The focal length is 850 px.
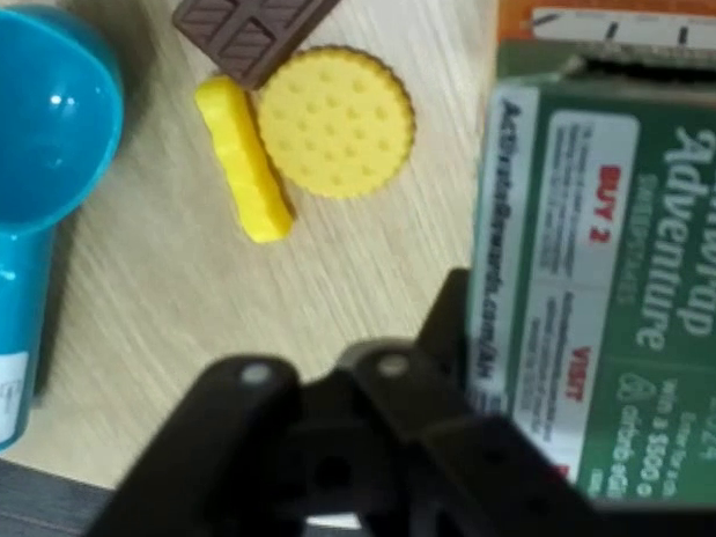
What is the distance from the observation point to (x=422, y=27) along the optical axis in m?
0.24

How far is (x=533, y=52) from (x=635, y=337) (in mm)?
44

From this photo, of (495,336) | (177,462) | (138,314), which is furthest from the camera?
(138,314)

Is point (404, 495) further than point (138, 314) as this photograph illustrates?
No

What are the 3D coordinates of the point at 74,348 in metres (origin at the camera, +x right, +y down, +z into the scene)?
(-0.104, 0.029, 0.326)

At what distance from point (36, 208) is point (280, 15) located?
9.3 centimetres

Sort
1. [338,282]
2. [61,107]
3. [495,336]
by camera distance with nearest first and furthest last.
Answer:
[495,336] → [61,107] → [338,282]

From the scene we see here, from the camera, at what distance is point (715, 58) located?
0.376 ft

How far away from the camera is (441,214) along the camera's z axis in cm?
26.6

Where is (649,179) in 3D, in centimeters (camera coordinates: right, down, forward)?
(3.9, -1.2, 11.0)

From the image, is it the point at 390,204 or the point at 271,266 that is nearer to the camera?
the point at 390,204

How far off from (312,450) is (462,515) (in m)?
0.03

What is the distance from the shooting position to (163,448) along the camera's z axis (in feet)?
0.35

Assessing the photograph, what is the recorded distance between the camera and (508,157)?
0.368 ft

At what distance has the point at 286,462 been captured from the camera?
0.10m

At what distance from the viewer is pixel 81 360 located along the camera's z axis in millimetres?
329

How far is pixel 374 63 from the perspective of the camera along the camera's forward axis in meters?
0.24

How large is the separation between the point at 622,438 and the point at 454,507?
0.162ft

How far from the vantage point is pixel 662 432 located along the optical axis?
0.13 m

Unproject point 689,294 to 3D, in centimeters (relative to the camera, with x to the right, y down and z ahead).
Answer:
(4.8, 0.4, 11.8)

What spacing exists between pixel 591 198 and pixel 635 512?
0.133ft

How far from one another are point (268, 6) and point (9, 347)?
0.15 m
